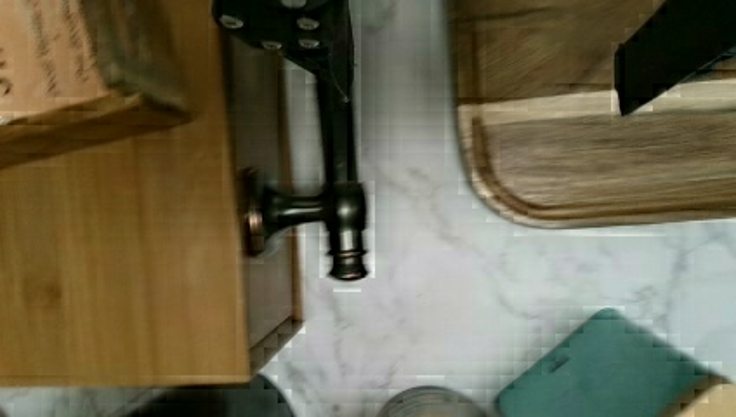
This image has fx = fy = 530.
In camera coordinates, point (113, 139) has a depth of 26.6 cm.
Point (162, 58) appears at a camera distance of 24.8 cm.
Seen from the camera, point (441, 240) lies at a depth of 38.2 cm.
From the viewpoint of this photo, point (127, 362) is 27.0 cm away.
As far as I can tell, point (148, 336) is 26.9 cm from the camera.
The picture puts point (257, 174) at a depth of 30.2 cm.
